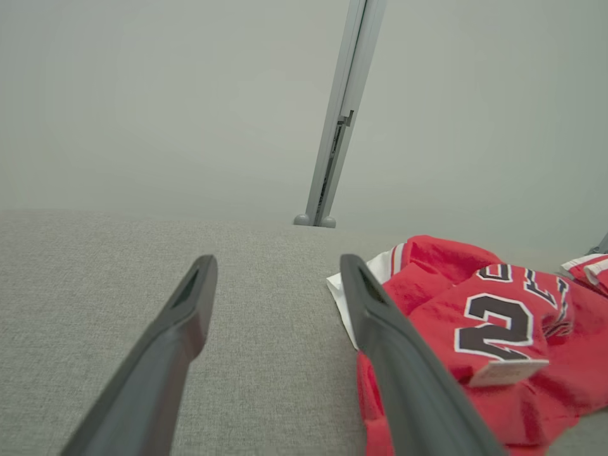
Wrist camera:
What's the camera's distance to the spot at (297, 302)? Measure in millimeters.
285 mm

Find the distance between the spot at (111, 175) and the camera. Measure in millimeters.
685 mm

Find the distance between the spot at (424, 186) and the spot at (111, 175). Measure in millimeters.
772 mm

